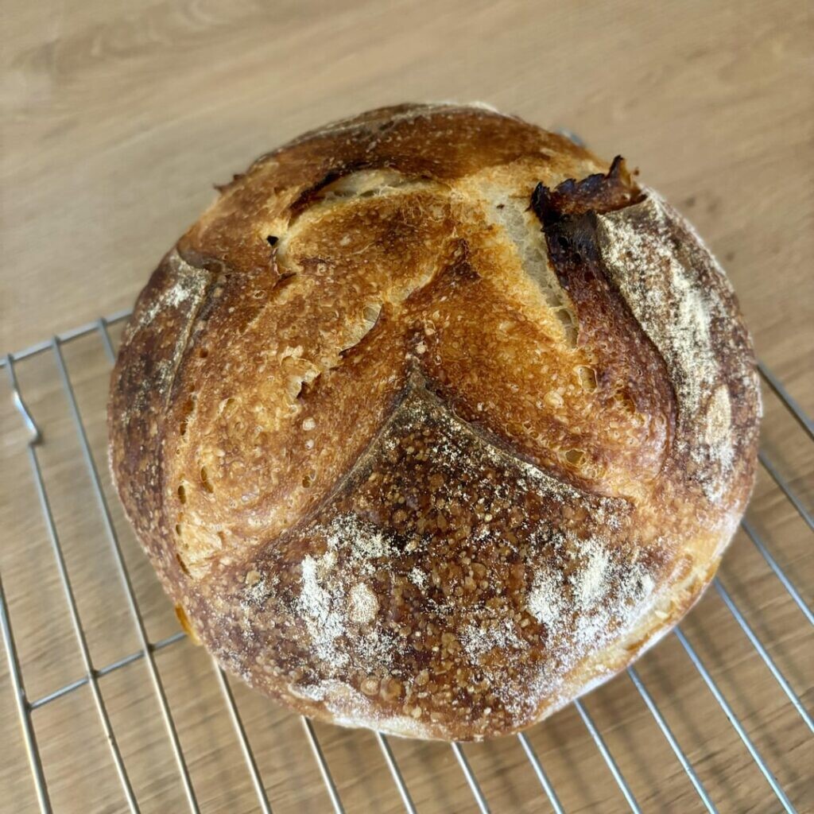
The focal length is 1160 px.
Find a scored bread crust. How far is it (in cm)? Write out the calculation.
Location: (436, 421)
Edges: (123, 500), (748, 343)
Apparent span = sqrt((748 - 123)^2 + (500 - 343)^2) = 644 px
True span: about 21.5 cm
Distance = focal length * true span / apparent span = 1160 * 21.5 / 644 = 38.7 cm
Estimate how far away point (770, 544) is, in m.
0.48
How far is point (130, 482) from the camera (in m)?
0.41
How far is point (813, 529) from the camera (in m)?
0.47
